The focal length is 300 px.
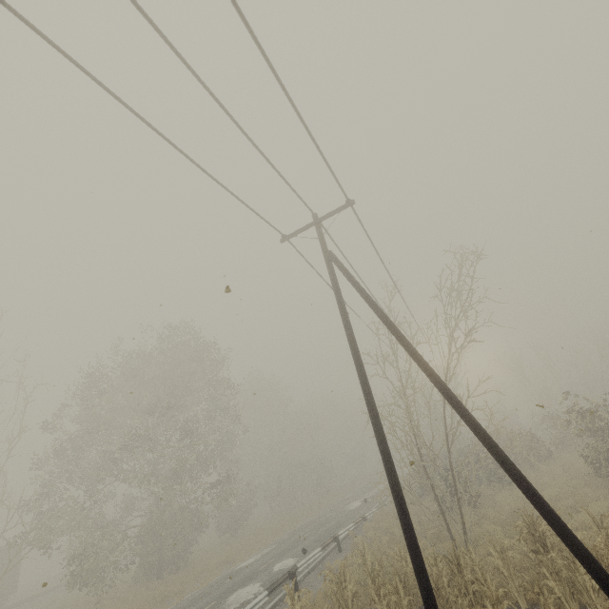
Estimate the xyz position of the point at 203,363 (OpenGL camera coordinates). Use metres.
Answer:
(-8.67, -5.01, -26.05)

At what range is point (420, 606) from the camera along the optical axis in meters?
9.80

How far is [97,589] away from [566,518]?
25.2m

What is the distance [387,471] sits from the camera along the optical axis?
24.1 feet

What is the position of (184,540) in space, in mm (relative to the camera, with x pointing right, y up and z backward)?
(-9481, -18550, -23984)

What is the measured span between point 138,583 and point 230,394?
46.5ft

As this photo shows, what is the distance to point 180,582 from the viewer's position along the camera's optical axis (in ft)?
64.4

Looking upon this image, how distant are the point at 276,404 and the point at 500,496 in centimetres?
3218

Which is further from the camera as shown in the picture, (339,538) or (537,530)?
(339,538)

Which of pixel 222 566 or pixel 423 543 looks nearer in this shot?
pixel 423 543

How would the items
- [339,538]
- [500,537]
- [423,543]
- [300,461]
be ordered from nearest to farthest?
[500,537]
[423,543]
[339,538]
[300,461]

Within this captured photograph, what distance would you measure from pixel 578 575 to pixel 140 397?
86.7 ft

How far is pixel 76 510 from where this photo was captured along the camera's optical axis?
21.8 meters

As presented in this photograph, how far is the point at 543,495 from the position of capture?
16078 mm

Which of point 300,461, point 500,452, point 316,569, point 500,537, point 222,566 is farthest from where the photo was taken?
point 300,461

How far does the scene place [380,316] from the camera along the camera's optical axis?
8602 millimetres

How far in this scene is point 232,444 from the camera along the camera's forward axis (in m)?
28.4

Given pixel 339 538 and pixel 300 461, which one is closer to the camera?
pixel 339 538

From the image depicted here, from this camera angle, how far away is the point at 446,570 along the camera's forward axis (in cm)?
857

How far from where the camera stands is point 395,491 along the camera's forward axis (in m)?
7.14
